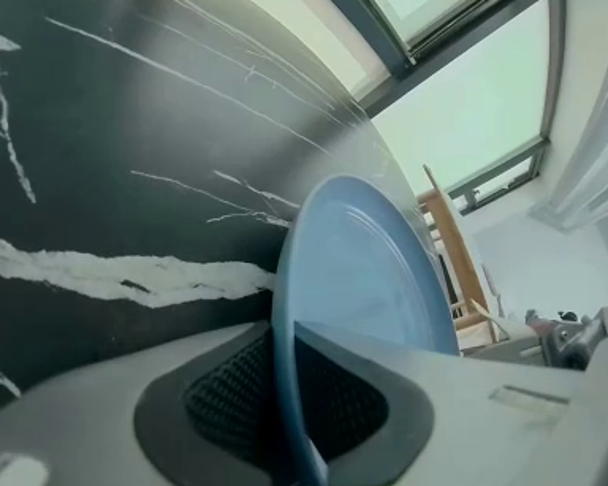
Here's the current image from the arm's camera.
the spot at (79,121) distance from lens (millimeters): 72
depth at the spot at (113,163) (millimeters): 82
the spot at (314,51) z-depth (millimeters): 700
